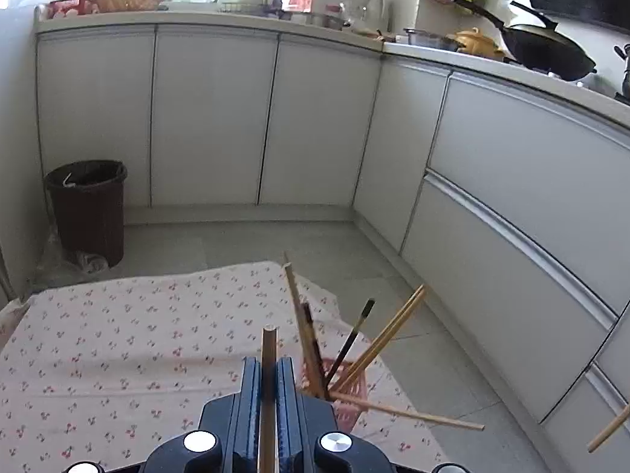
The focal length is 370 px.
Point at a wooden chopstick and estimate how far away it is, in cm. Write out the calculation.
Pixel: (413, 301)
Opposite edges: (337, 391), (426, 288)
Span in the image = sqrt((426 - 337)**2 + (391 - 288)**2) = 136 px
Actual span ~ 15.1 cm
Depth = focal length * actual span / span in the image = 370 * 15.1 / 136 = 41.1 cm
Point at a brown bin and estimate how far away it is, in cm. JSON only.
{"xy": [83, 189], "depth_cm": 89.2}
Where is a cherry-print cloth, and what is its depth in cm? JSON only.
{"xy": [107, 370], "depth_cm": 47.1}
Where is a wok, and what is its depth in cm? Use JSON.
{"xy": [537, 48], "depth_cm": 70.9}
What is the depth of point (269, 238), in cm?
137.0
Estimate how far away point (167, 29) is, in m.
0.94
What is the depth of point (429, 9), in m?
1.23
